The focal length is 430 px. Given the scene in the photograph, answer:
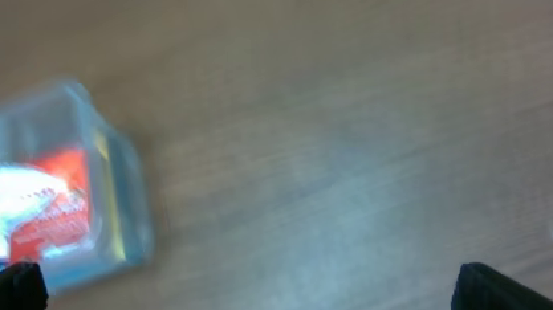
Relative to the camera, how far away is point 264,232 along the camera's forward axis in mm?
340

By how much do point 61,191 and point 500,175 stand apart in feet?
1.051

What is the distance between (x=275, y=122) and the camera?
370 millimetres

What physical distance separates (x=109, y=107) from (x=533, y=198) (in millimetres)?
365

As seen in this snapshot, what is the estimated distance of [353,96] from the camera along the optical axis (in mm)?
363

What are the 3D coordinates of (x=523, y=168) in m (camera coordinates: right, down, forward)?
(0.173, 0.009, 0.317)

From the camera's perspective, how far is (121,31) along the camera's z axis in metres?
0.445

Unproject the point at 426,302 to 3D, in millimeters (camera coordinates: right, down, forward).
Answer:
(100, 99, 302)

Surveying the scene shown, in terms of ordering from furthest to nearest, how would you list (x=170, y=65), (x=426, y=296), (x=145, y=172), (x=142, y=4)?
(x=142, y=4) → (x=170, y=65) → (x=145, y=172) → (x=426, y=296)

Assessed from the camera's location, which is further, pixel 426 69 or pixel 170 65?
pixel 170 65

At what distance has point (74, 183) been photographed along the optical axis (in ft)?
1.032

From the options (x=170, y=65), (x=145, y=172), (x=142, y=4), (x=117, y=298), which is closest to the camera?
(x=117, y=298)

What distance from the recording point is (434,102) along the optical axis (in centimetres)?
34.6

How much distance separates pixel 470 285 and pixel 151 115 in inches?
13.85

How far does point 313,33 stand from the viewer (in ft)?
1.285

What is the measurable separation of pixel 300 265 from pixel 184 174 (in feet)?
0.411

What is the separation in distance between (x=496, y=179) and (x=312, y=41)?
0.186 metres

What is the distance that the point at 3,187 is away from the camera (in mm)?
324

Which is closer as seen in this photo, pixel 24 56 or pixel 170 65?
pixel 170 65

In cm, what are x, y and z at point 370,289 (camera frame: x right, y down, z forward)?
(6.5, 9.3, 31.2)

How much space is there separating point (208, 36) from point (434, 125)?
0.735 ft

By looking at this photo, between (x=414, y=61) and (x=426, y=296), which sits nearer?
(x=426, y=296)

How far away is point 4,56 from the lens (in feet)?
1.552
